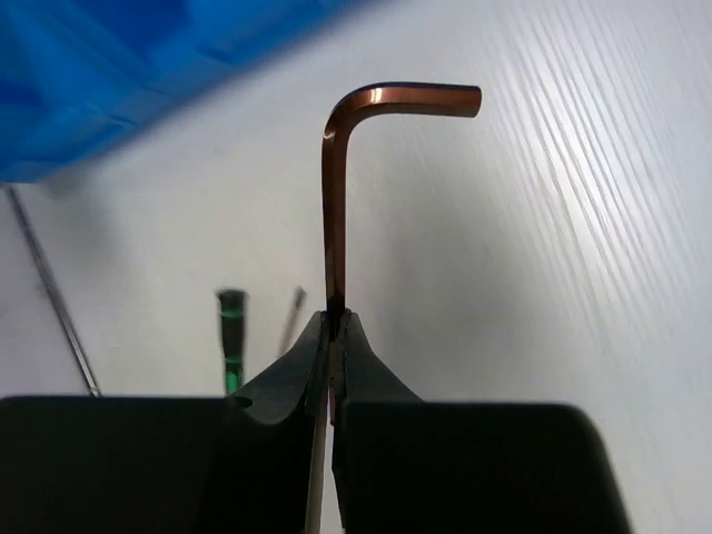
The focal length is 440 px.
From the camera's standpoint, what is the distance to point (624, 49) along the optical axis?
212mm

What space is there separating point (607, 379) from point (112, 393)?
377mm

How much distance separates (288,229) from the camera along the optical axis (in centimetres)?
29.0

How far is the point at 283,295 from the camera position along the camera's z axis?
299 millimetres

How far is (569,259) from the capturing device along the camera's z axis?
0.235 meters

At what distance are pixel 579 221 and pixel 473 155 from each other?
0.220 ft

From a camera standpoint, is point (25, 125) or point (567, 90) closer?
point (567, 90)

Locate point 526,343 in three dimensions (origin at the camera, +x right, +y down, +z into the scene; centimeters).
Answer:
(9.8, 4.0, 25.0)

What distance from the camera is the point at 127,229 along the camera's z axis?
1.106 feet

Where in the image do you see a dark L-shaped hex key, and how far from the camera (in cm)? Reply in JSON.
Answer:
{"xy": [334, 190], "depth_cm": 12.0}

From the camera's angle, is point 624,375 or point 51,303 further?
point 51,303

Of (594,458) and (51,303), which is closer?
(594,458)

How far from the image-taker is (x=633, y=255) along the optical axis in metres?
0.225

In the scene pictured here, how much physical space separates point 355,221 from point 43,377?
1.119ft

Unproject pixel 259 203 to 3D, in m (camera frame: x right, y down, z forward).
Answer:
(-0.065, -0.048, 0.294)

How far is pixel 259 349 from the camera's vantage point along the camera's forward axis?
0.313 m

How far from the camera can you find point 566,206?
0.760 feet

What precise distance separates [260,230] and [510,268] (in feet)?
0.533
